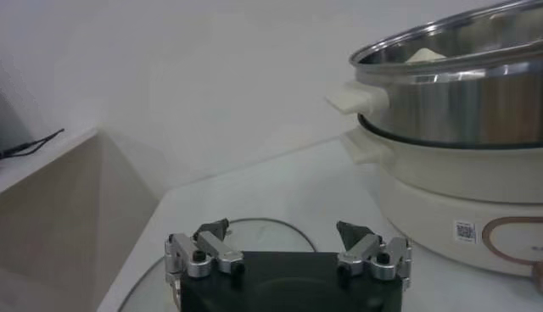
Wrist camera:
Could you check if the cover @ [255, 225] is closer to the camera than 20 centimeters? -> No
From the point at [291, 82], how far is the cover @ [255, 225], in centimetres? -> 31.6 centimeters
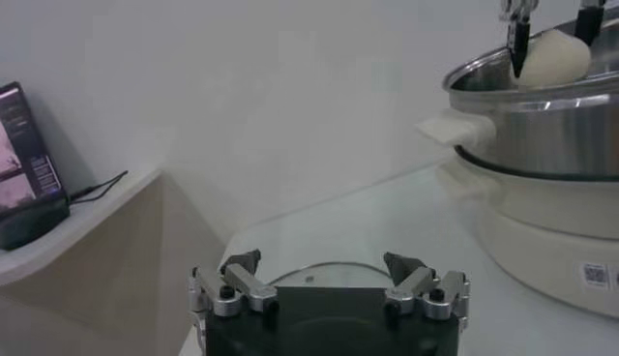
Could you check if the cover @ [334, 279] is closer to the camera than 100 centimeters? -> Yes
From the steamer @ [542, 126], how far is the cover @ [334, 279], in centimetres? -> 31.4 centimeters
